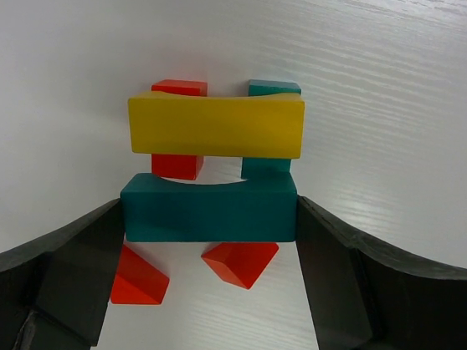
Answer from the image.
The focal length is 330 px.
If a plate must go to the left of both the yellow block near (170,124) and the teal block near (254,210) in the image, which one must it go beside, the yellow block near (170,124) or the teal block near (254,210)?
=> The yellow block
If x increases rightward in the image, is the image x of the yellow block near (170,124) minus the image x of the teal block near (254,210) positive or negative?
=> Negative
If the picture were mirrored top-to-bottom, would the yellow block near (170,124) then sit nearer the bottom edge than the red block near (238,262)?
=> Yes
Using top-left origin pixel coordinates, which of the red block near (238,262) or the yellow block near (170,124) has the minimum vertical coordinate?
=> The yellow block
